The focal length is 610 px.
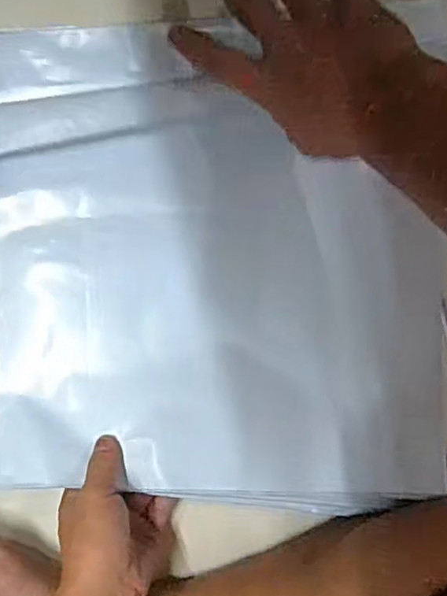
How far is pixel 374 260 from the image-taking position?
459 mm

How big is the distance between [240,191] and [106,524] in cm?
25.5

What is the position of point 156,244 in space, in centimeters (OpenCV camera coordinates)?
(-5.1, -3.8, 46.5)

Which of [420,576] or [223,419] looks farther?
[223,419]

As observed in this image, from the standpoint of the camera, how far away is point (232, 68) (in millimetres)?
442

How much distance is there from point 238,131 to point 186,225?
7.2 cm

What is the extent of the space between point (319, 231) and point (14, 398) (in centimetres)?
26.2

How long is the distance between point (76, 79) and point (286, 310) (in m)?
0.226

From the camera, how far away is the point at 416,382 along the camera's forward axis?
441mm

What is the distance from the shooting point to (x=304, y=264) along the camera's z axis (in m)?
0.469

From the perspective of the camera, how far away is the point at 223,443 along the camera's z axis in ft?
1.493

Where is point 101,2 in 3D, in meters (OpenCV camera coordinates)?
(-0.096, -0.221, 0.504)

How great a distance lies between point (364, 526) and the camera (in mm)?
420

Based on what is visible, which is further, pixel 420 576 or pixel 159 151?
pixel 159 151

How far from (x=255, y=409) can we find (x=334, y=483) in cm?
7.9

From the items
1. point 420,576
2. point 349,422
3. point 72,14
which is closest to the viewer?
point 420,576

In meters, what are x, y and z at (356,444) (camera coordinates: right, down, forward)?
(0.096, 0.108, 0.445)

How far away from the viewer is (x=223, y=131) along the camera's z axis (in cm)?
45.4

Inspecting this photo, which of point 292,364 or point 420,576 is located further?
point 292,364

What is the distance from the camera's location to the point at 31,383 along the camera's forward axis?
45.7cm

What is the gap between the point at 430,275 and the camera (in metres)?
0.445

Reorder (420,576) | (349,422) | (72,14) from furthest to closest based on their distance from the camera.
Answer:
(72,14)
(349,422)
(420,576)

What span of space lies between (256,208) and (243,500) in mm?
216
